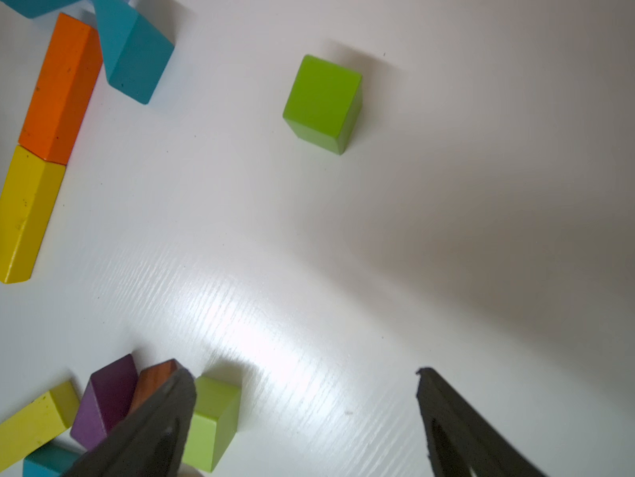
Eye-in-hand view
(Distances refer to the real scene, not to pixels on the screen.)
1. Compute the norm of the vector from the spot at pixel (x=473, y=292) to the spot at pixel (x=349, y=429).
I'd say 10.1 cm.
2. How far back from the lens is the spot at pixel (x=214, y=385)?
It's about 16.3 cm away.
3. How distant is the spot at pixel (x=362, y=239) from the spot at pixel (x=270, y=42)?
Around 12.2 cm.
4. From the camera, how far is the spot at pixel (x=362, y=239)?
15.5 cm from the camera.
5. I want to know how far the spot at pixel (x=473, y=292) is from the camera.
Looks like 14.9 cm.
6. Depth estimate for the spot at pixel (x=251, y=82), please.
Roughly 15.9 cm.
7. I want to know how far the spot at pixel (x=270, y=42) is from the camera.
About 15.7 cm.
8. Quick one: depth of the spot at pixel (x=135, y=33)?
Approximately 14.3 cm.
